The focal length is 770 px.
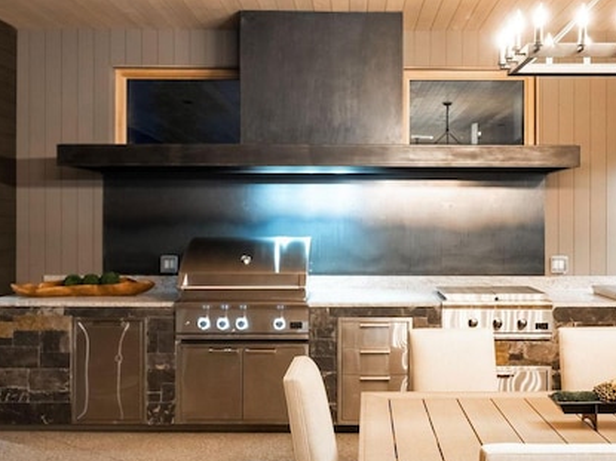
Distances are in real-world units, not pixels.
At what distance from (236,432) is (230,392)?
26 centimetres

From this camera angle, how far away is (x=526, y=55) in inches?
97.4

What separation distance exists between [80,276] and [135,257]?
1.20ft

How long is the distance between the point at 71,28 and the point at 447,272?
291 cm

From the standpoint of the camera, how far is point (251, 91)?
477cm

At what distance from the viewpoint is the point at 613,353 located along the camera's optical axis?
2946 millimetres

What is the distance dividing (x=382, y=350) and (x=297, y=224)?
3.70 ft

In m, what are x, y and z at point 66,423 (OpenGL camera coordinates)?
(-1.38, -1.10, -4.51)

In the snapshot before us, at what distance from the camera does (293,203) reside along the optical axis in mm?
5055

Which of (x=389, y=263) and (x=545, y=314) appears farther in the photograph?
(x=389, y=263)

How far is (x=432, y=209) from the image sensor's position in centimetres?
504

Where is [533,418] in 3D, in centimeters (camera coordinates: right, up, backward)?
(69, -57, -230)

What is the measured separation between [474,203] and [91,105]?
259 centimetres

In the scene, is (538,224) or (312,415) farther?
(538,224)

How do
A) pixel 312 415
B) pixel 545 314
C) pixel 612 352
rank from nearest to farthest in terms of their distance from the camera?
pixel 312 415, pixel 612 352, pixel 545 314

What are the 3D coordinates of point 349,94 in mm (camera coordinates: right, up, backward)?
(257, 838, -4759)

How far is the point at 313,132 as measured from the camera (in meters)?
4.75

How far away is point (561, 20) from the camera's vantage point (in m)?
4.69

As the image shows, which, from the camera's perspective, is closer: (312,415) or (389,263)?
(312,415)

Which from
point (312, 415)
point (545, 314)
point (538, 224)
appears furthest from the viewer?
point (538, 224)

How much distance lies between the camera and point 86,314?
14.7 ft

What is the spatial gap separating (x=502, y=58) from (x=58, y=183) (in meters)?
3.43

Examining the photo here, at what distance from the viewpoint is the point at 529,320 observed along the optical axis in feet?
13.9
